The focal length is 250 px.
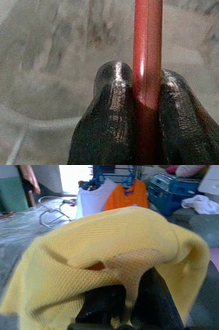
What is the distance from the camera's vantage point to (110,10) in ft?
3.905

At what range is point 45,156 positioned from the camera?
0.862 meters

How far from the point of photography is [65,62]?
3.488 ft

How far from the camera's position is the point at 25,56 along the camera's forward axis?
3.773ft

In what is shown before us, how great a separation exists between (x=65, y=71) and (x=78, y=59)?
7.3 cm

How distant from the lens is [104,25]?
3.734ft

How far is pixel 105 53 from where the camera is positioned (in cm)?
103.7

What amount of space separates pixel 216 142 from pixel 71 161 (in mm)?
36

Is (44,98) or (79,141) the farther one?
(44,98)

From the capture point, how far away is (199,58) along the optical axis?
920 mm

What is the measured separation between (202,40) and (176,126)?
983mm

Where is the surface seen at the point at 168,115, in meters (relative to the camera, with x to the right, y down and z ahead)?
(0.016, 0.009, 0.067)

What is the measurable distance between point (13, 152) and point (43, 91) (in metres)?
0.310

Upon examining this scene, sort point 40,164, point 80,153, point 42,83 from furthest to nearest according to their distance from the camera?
point 42,83 > point 40,164 > point 80,153

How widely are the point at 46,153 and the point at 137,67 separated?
85.1 centimetres

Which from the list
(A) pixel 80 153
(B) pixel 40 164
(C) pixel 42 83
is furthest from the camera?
(C) pixel 42 83

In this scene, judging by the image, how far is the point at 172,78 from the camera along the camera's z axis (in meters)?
0.079

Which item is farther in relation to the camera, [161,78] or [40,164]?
[40,164]

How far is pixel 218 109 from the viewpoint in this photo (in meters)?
0.803

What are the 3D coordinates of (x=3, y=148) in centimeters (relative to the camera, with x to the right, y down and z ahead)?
(-37.5, 23.0, 93.2)

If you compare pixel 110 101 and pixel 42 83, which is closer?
pixel 110 101

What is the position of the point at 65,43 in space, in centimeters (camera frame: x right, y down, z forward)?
(-19.9, -17.9, 113.4)

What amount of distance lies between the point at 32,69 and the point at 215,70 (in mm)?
745
